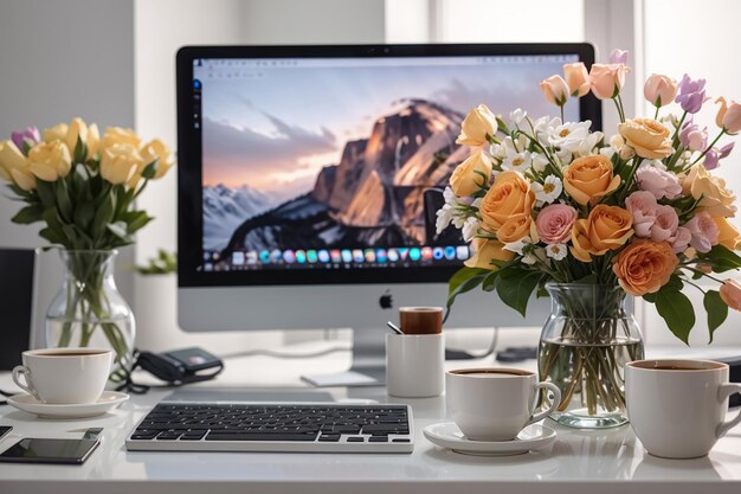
[request] Which of the two, the monitor stand @ (x=360, y=364) or the coffee cup with saucer @ (x=494, y=412), is further from the camera?
[reply] the monitor stand
[request] Depth to the clear glass vase @ (x=588, y=353), please. I need it in m. Round it.
[reply] 1.5 m
[request] Which sits further from the lens, the computer monitor @ (x=336, y=183) or the white saucer @ (x=489, y=447)?
[reply] the computer monitor
[request] Check whether the spot at pixel (x=431, y=257) lies at a greater depth than the spot at pixel (x=216, y=344). (Y/N)
[reply] N
